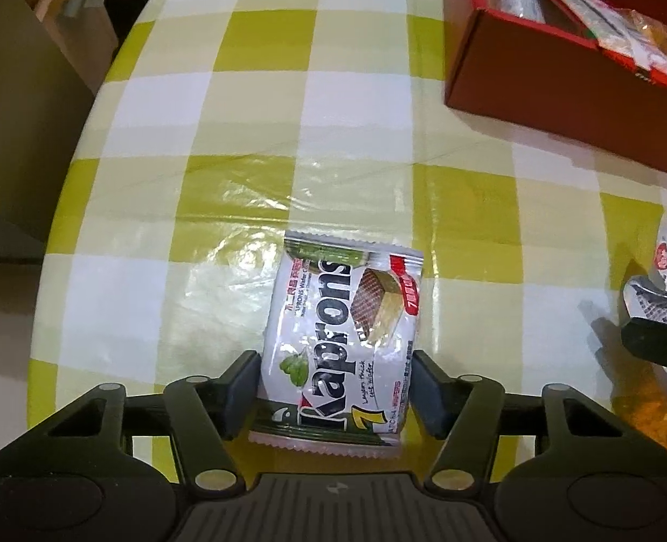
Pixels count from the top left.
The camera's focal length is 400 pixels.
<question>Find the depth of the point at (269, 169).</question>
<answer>18.4 centimeters</answer>
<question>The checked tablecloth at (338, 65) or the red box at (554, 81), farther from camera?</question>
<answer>The checked tablecloth</answer>
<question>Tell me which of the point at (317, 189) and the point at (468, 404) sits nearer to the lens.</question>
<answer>The point at (468, 404)</answer>
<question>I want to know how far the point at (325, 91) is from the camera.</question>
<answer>19.5 centimeters</answer>
